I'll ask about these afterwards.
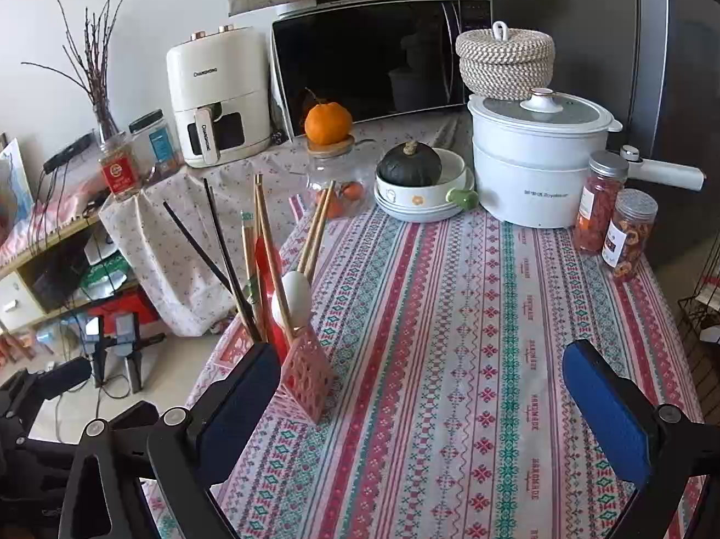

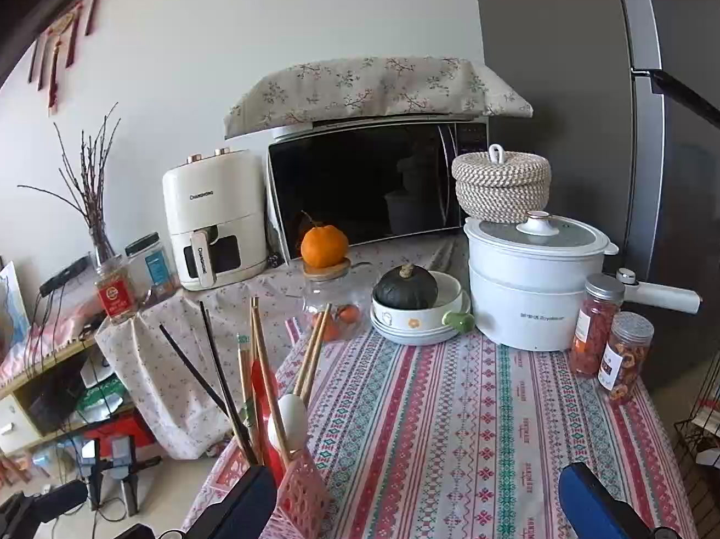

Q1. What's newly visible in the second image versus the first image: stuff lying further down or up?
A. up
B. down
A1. A

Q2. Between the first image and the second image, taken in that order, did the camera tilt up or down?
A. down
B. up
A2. B

